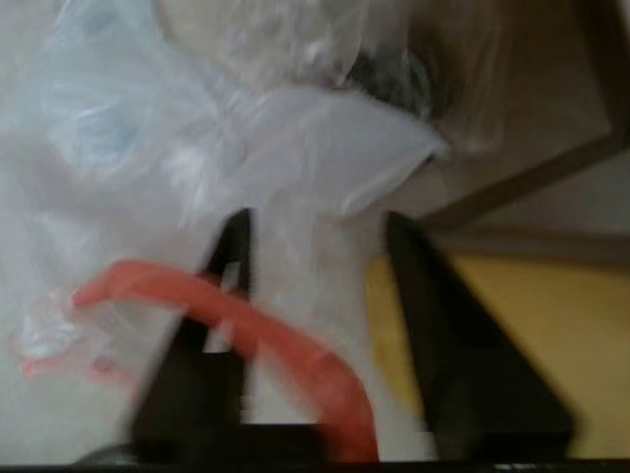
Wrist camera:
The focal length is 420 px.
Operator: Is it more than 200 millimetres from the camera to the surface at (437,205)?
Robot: Yep
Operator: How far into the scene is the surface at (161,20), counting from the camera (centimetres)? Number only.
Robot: 38.3
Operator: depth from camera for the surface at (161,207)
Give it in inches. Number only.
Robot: 15.4
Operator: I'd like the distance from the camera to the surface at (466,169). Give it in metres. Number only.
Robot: 0.430
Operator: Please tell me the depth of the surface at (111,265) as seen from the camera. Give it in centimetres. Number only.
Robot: 38.0
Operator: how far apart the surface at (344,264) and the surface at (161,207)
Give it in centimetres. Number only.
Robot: 19.2
